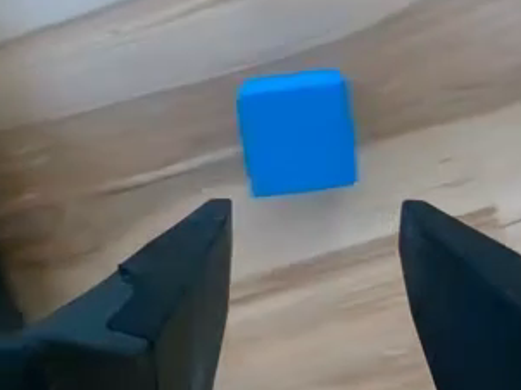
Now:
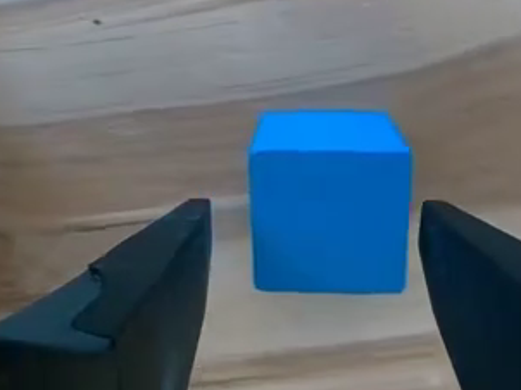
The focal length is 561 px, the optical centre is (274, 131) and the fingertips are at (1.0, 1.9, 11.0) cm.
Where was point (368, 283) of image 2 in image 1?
[331, 179]
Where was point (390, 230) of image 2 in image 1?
[340, 139]
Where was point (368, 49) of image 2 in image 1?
[311, 26]
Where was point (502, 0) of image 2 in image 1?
out of view
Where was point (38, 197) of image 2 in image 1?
[80, 171]
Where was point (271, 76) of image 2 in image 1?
[246, 55]
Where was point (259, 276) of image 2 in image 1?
[255, 189]
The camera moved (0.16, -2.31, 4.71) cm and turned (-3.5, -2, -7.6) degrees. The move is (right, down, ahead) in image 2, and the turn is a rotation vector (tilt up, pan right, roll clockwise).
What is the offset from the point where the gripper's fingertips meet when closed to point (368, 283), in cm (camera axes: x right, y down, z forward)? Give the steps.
Match in image 1: (331, 179)
Lens distortion: small
Without the rotation = (331, 179) rotated by (3.5, 2, 7.6) degrees = (346, 153)
Disparity in y = 153 - 283 = -130 px
Pixels from centre = 153 - 131 = 22 px
Depth = (focal length * move down - pixels from centre * move ahead) / disparity = (561 * (-2.31) - 22 * 4.71) / (-130) = (-1295.91 - 103.62) / (-130) = -1399.53 / (-130) = 10.8 cm
Right of the camera = (x - centre x) * depth / focal length = (368 - 274) * 10.8 / 561 = 1.8 cm
Down from the camera = (y - centre y) * depth / focal length = (283 - 131) * 10.8 / 561 = 2.9 cm
Offset = (right, down, depth) - fingertips = (1.8, 2.9, 10.8) - (1.0, 1.9, 11.0) = (0.8, 1.0, -0.2) cm
Between the fingers? yes
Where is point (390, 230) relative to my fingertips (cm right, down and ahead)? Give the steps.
Match in image 1: (340, 139)
Lens distortion: small
Without the rotation = (340, 139) rotated by (3.5, 2, 7.6) degrees = (361, 115)
Disparity in y = 115 - 230 = -115 px
Pixels from centre = 115 - 131 = -16 px
Depth = (focal length * move down - pixels from centre * move ahead) / disparity = (561 * (-2.31) - (-16) * 4.71) / (-115) = (-1295.91 - (-75.36)) / (-115) = -1220.55 / (-115) = 10.6 cm
Right of the camera = (x - centre x) * depth / focal length = (390 - 274) * 10.6 / 561 = 2.2 cm
Down from the camera = (y - centre y) * depth / focal length = (230 - 131) * 10.6 / 561 = 1.9 cm
Offset = (right, down, depth) - fingertips = (2.2, 1.9, 10.6) - (1.0, 1.9, 11.0) = (1.2, 0.0, -0.4) cm
Between the fingers? yes
